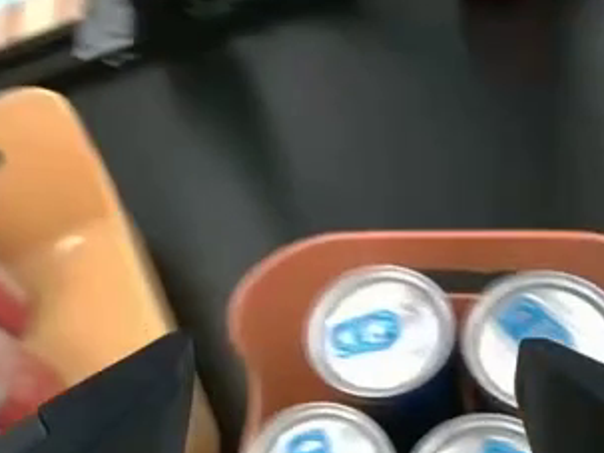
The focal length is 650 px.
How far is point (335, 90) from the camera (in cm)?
50.6
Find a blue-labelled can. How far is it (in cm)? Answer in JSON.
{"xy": [379, 322], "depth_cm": 23.1}
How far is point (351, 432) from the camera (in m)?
0.213
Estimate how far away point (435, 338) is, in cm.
22.2
